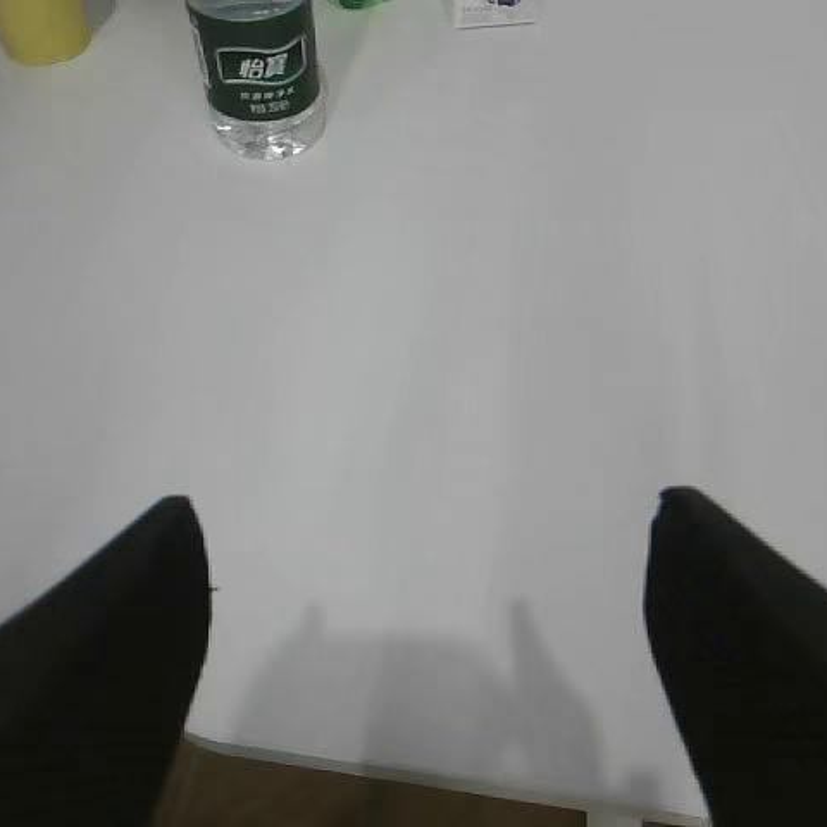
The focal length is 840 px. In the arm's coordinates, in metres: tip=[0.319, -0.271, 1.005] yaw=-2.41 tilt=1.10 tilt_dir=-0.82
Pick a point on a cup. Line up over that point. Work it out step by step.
Cup: at (42, 33)
Where the gripper would land: (447, 813)
Gap right in the image ~ -0.199 m
Gap up in the image ~ 0.363 m
Image right, in the arm's axes = (cos(yaw), sin(yaw)) = (cos(-2.41), sin(-2.41)) = (-0.744, -0.668)
Image up, in the arm's axes = (-sin(yaw), cos(yaw)) = (0.668, -0.744)
Move = gap right * image right + gap up * image up = -0.199 * (-0.744, -0.668) + 0.363 * (0.668, -0.744) = (0.391, -0.137) m
New position = tip + move = (0.319, -0.271) + (0.391, -0.137) = (0.710, -0.408) m
Distance to move = sqrt(0.391**2 + (-0.137)**2) = 0.414 m
Lined up already (within 0.02 m)? 0.414 >= 0.02, so no
